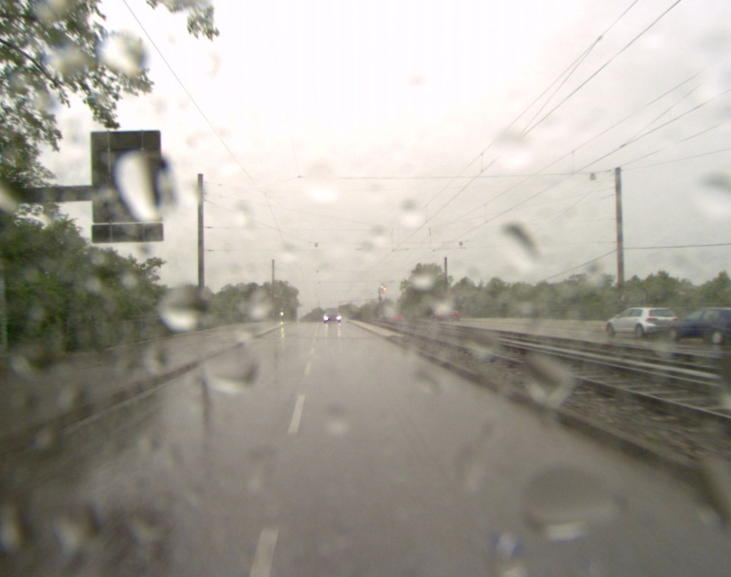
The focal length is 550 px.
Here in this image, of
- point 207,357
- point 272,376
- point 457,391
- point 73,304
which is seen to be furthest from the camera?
point 73,304

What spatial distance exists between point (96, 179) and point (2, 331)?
15.3 ft

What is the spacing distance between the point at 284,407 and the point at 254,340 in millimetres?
18906

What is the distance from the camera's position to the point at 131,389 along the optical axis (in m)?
10.7

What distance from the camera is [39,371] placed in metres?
13.4

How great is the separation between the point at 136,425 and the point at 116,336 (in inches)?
576

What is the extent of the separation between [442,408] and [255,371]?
7.22m

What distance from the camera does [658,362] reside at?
14.0 meters

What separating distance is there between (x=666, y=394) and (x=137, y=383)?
10.1m

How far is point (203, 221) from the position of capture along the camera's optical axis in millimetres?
39502

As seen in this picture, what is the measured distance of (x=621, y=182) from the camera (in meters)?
41.4

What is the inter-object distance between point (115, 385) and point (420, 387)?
6.37 metres

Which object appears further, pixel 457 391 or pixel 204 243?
pixel 204 243

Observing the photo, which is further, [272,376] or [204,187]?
[204,187]

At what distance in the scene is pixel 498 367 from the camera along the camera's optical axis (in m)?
13.2

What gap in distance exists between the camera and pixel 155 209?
1484 cm

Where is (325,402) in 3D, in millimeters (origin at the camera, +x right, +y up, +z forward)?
(-716, -1982, 9375)

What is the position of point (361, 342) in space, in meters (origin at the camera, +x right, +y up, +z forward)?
(-0.27, -2.37, 23.64)

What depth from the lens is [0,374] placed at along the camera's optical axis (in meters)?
12.7

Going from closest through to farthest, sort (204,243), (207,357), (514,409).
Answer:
(514,409)
(207,357)
(204,243)

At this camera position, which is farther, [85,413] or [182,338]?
[182,338]

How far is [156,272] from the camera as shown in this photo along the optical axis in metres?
27.4

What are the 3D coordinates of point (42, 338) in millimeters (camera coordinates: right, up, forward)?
(-9616, -1485, 15789)
